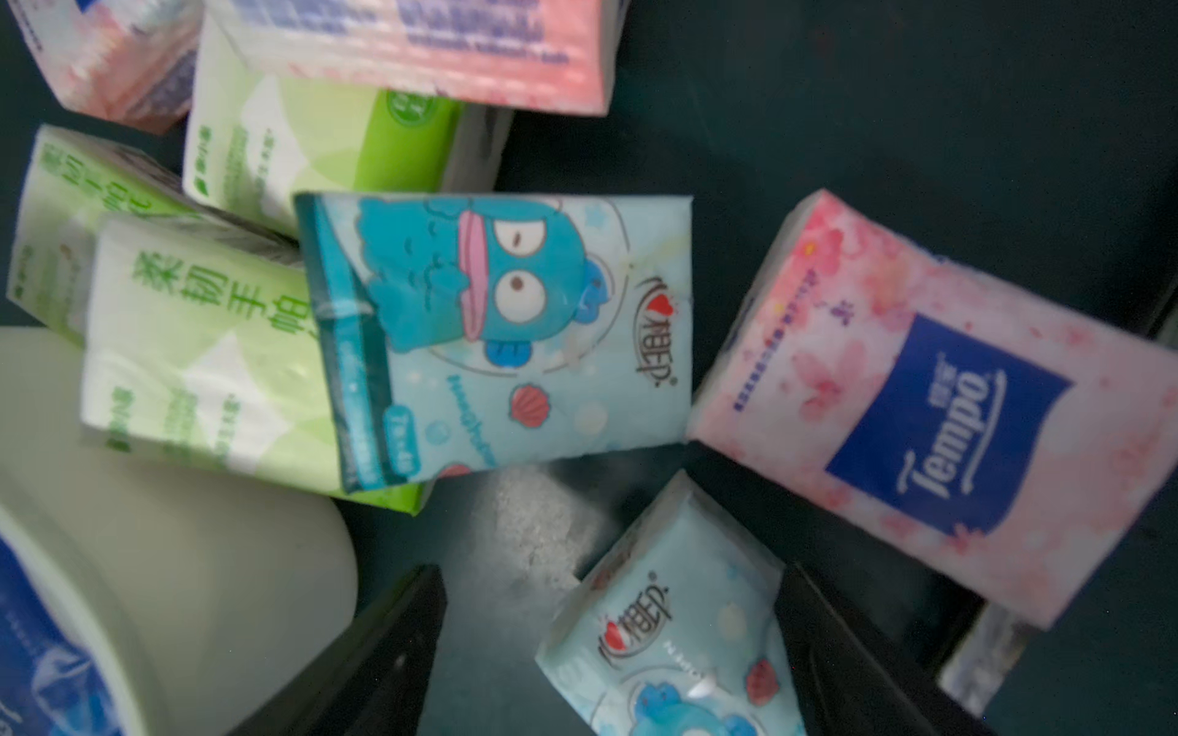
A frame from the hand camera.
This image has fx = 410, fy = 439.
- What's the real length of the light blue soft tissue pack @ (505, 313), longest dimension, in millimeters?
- 71mm.
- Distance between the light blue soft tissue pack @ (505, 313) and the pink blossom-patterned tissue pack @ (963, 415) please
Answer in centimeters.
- 8.5cm.
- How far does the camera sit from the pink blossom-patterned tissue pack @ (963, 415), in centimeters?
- 7.4cm.
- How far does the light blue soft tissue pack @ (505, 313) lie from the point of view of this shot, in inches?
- 3.1in.
